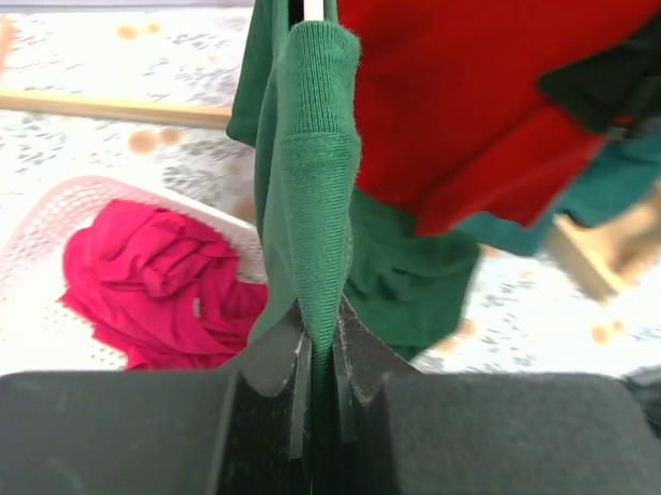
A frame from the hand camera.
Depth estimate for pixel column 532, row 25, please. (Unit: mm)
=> It's 329 mm away.
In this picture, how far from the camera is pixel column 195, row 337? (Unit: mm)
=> It's about 487 mm away.
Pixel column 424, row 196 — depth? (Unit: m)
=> Maybe 0.535 m.
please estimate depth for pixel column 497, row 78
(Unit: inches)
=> Approximately 14.9 in.
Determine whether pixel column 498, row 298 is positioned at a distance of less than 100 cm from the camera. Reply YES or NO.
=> YES.
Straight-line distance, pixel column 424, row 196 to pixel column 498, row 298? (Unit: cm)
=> Around 21.6 cm, point to point.
